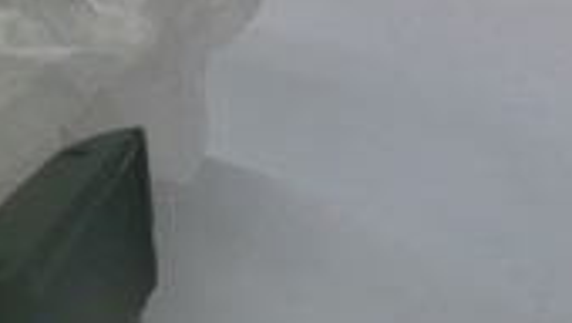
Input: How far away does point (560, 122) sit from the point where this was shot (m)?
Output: 0.316
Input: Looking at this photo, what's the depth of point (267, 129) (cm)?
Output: 32.1
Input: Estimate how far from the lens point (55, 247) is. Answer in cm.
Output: 7.5
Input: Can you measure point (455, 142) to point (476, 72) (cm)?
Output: 6.5
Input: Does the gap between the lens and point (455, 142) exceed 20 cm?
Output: yes
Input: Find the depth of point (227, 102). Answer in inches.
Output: 13.5
